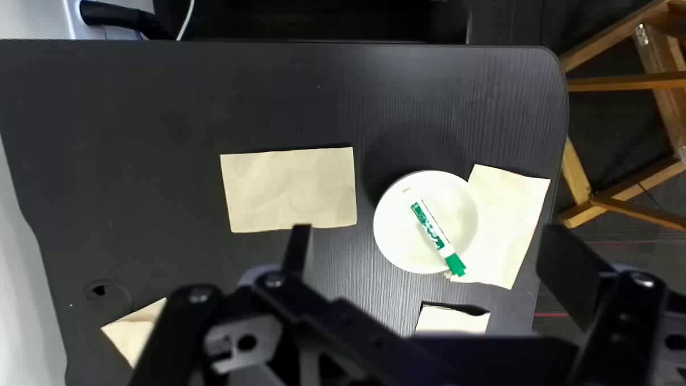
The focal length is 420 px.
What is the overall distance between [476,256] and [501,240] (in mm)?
41

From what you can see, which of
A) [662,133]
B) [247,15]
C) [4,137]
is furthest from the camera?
[662,133]

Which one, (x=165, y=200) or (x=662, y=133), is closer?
(x=165, y=200)

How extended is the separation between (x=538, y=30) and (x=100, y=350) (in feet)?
4.735

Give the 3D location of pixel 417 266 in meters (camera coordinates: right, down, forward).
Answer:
(0.099, 0.097, 0.551)

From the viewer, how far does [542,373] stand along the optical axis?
84 mm

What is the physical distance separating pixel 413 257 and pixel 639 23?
4.059ft

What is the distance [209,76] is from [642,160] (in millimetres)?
1617

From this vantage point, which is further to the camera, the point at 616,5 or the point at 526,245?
the point at 616,5

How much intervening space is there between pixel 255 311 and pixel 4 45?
0.542 meters

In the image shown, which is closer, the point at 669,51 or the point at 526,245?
the point at 526,245

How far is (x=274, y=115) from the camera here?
1.651 ft

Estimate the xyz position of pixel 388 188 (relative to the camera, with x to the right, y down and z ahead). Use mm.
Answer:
(54, -5, 500)

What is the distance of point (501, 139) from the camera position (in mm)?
521

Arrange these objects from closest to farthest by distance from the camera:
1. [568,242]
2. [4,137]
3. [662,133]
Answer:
[568,242], [4,137], [662,133]

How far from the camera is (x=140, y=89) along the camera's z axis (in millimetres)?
491

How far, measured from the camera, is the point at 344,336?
0.087 metres

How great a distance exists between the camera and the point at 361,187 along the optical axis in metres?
0.536

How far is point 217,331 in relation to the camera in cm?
10.0

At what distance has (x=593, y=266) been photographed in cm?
12.5

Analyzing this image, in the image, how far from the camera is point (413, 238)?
554 mm

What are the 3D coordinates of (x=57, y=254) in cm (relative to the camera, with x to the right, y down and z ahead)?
(-38.0, 8.3, 56.0)

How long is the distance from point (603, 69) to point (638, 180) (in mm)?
426
